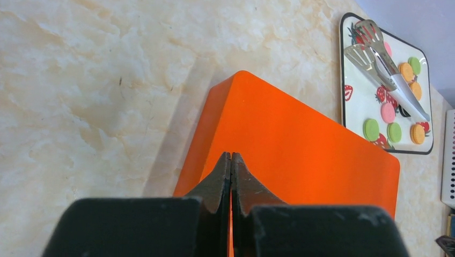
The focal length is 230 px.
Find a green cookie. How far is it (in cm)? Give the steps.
Pixel: (394, 128)
Endpoints: (394, 122), (394, 142)
Apparent size = 142 - 122 = 20 px
Actual size: about 4.2 cm
Depth = focal length * actual size / apparent size = 230 * 4.2 / 20 = 48.3 cm
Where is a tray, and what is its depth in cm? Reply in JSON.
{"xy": [362, 93], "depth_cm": 46.4}
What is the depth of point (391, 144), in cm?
49.9
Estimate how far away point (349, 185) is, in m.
0.310
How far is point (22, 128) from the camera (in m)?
0.206
